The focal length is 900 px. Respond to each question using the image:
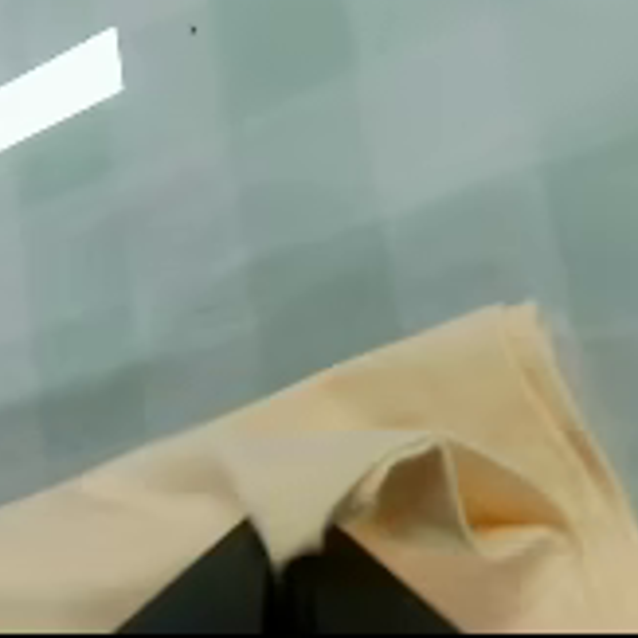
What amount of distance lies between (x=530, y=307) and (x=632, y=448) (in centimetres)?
3.6

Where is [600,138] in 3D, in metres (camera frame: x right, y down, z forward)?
(0.058, -0.037, 0.190)

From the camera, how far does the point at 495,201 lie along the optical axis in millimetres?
199

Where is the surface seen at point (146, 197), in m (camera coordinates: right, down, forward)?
(-0.047, -0.033, 0.242)

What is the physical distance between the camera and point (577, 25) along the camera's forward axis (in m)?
0.194

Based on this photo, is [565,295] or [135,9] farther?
[135,9]

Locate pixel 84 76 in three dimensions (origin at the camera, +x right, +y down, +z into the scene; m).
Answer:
(-0.068, -0.070, 0.258)

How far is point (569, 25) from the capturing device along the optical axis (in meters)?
0.195

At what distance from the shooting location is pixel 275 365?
22.0 cm

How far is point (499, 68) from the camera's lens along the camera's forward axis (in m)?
0.201

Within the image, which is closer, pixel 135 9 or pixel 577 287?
pixel 577 287

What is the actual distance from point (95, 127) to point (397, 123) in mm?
92

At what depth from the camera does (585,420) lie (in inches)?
7.37

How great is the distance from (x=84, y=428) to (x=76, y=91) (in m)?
0.097

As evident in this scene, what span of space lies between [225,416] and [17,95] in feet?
0.403

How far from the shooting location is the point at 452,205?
20.3 cm

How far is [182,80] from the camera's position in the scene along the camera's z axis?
0.241m

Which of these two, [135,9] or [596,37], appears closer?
[596,37]

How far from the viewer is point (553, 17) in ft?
0.643

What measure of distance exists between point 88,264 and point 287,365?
7.0cm

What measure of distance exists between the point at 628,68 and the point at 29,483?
0.189 metres
